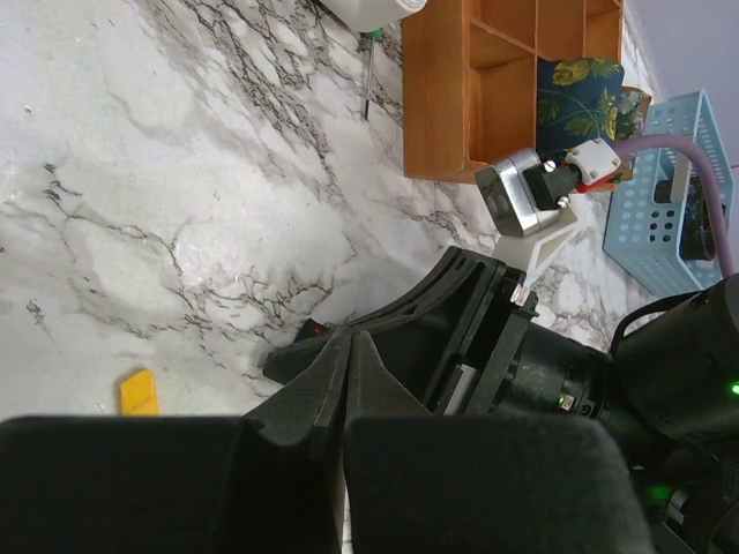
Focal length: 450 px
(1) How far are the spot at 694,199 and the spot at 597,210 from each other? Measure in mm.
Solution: It comes to 217 mm.
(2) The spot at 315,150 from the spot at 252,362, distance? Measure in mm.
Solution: Approximately 121 mm.
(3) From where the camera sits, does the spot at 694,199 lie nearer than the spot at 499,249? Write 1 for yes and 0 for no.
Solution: 0
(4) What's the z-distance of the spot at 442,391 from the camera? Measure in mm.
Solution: The camera is 214 mm from the spot at 442,391.
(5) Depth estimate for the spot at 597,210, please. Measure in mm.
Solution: Roughly 543 mm from the viewpoint.
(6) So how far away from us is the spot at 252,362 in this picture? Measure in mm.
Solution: The spot at 252,362 sits about 235 mm away.
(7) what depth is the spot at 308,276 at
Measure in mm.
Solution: That's 256 mm.
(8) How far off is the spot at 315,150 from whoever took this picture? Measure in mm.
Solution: Close to 253 mm.
